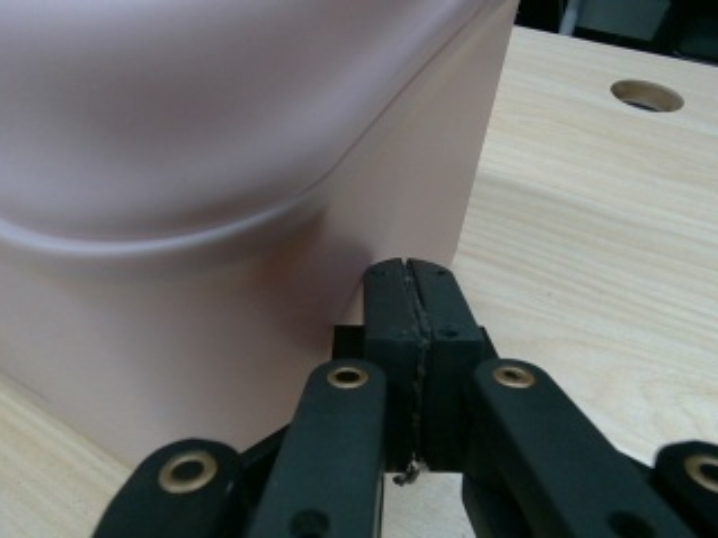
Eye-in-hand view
camera-to-spot at (505, 274) distance: 8.8 inches
the pink wall at (221, 292) distance from lens: 3.1 inches
the spot at (398, 240) distance to camera: 5.5 inches
